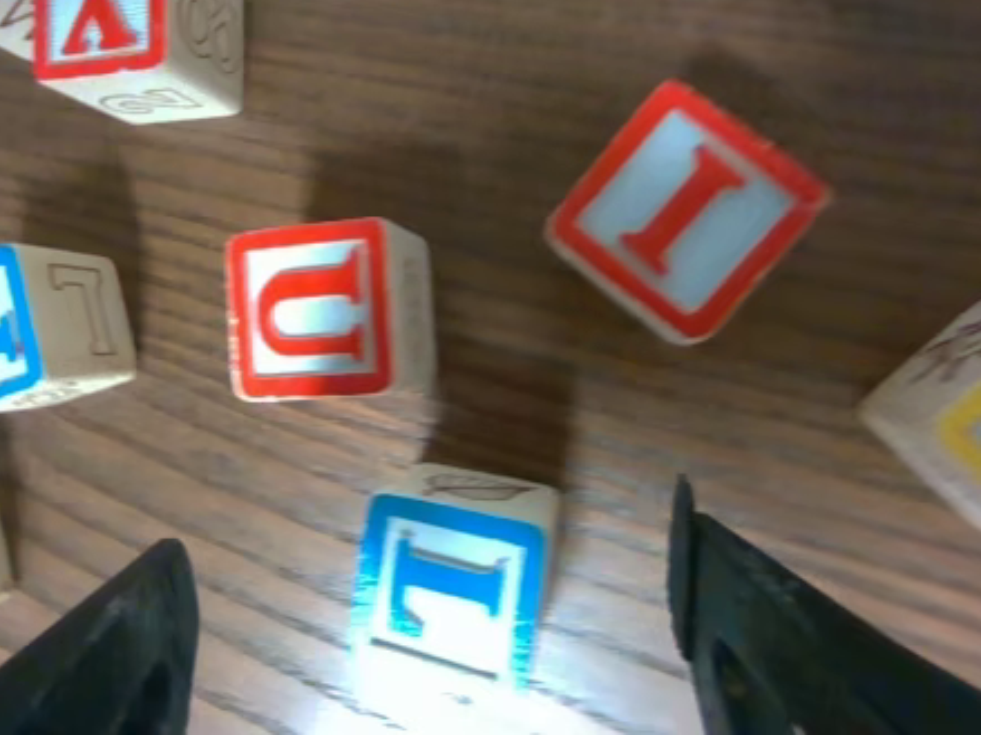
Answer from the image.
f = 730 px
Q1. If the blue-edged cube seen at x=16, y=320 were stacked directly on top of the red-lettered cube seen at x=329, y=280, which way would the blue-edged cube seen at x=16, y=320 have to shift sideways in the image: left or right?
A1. Right.

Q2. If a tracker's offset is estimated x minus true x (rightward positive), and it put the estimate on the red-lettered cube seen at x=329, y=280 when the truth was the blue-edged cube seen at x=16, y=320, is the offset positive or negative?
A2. Positive.

